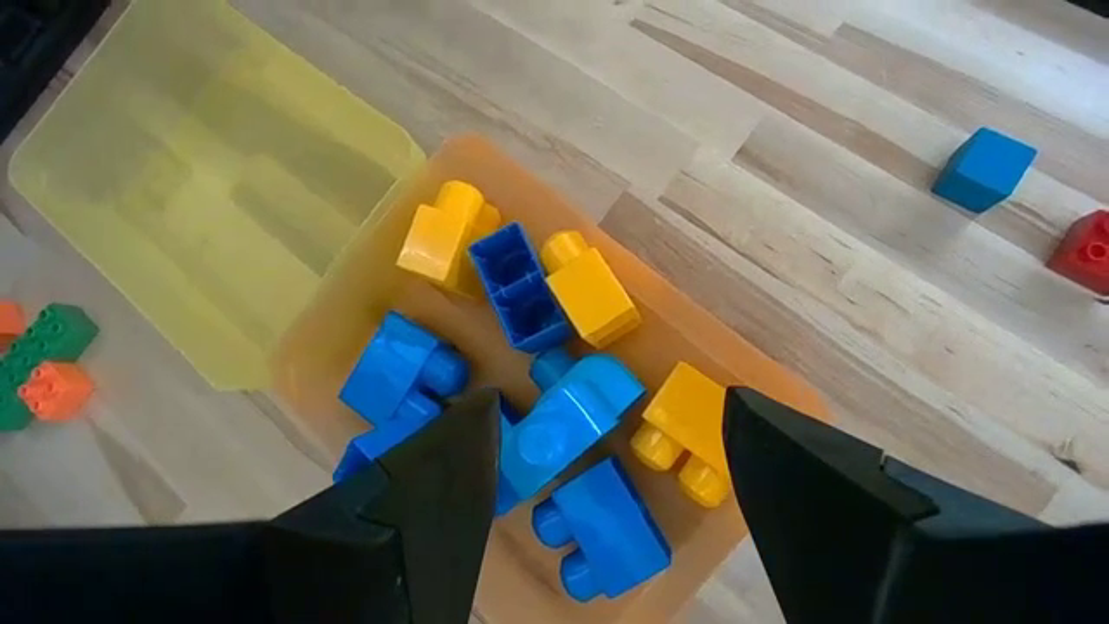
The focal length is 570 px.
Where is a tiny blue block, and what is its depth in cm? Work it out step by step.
Position in the image: (538, 328)
Edge pixels: (492, 234), (547, 348)
Size in the image = sqrt((547 - 492)^2 + (348 - 234)^2) = 127 px
True size ≈ 7.0 cm
Distance = focal length * true size / size in the image = 570 * 7.0 / 127 = 31.4 cm
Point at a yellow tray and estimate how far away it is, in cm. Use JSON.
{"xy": [210, 165], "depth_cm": 43.2}
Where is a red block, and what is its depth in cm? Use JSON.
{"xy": [1080, 259], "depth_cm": 29.2}
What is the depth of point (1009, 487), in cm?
29.6
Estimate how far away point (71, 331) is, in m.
0.415
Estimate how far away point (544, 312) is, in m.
0.311
